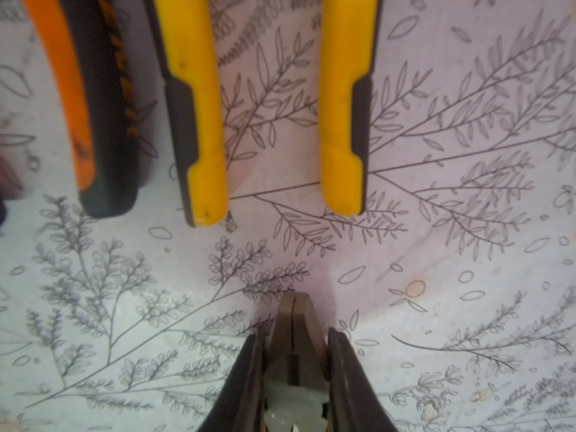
Need to know the nearer one: the surface at (216, 24) or the surface at (524, 129).

The surface at (216, 24).

How far is the surface at (517, 215) from where the picture was taken in cm? Roughly is fine.

9 centimetres.

Taking the surface at (326, 153) as the reference, how far behind it is the surface at (319, 331) in depth in cm? Roughly is fine.

2 centimetres.

Given 6 centimetres, is the surface at (237, 204) nearer the camera than that?

No.

Please estimate how far the surface at (517, 215) lies from the surface at (319, 331). Answer in cm. Roughly is fine.

9 centimetres.

Is the surface at (449, 369) less than 20 centimetres out from the lens?

Yes.

